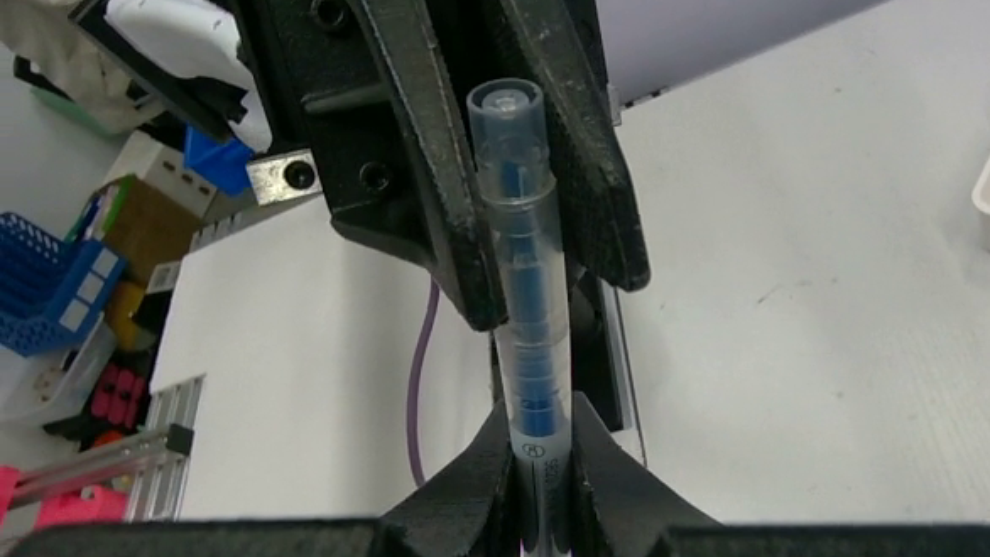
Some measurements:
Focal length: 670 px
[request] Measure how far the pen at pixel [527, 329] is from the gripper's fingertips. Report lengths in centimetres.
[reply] 6.1 cm
